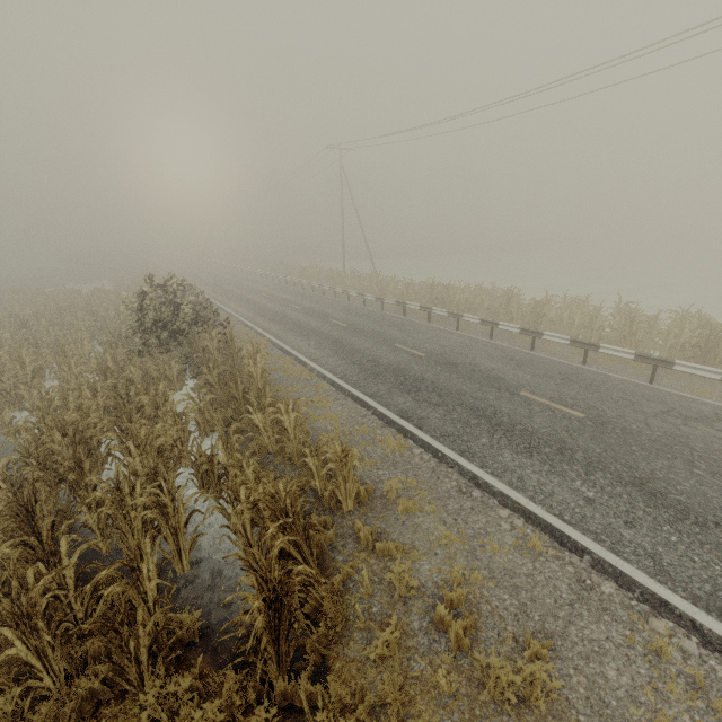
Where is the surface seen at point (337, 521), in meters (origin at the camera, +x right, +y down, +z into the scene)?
(-0.41, 2.87, 6.45)

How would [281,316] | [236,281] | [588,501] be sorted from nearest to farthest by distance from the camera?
[588,501], [281,316], [236,281]

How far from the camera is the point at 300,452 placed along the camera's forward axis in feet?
25.7

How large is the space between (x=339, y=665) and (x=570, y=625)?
117 inches

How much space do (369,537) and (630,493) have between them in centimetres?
473

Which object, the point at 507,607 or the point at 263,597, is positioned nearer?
the point at 263,597

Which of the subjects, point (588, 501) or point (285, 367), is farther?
point (285, 367)

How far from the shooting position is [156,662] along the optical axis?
4.31 metres

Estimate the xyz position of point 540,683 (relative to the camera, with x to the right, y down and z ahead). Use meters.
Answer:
(1.90, 3.40, 3.81)

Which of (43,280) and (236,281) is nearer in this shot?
(236,281)

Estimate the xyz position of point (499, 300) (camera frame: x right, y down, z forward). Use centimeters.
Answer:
(763, -333, 1994)

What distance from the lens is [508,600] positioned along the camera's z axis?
497cm

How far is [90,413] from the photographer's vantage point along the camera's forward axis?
835cm

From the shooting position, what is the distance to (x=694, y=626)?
4.46m

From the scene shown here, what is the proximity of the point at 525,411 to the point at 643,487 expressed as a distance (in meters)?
3.09

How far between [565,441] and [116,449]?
9351mm

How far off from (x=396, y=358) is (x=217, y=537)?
8626 millimetres

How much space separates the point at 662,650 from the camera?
427cm

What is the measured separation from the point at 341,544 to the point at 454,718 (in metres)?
2.64

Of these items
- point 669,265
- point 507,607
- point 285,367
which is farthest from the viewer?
point 669,265

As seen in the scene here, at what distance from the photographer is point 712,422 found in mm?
8531

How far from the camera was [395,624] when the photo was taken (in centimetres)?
475
